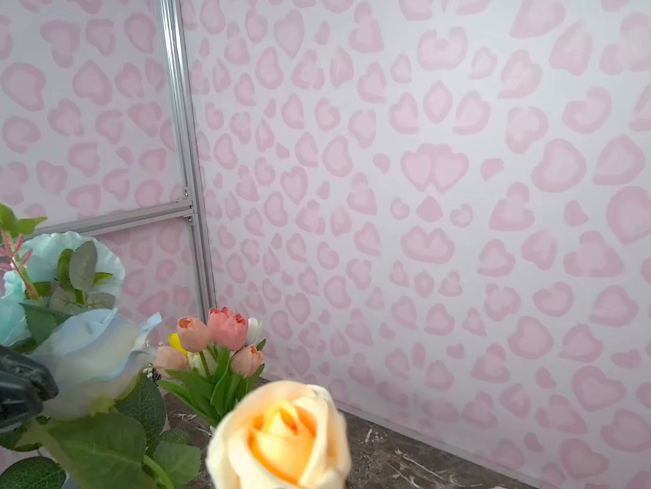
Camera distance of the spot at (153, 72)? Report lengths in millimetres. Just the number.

927

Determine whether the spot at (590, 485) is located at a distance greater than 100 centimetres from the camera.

No

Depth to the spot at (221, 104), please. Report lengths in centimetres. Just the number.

93.3

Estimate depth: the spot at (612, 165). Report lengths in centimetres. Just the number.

55.6

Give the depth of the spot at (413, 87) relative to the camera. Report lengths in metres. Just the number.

0.697

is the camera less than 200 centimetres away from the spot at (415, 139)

Yes

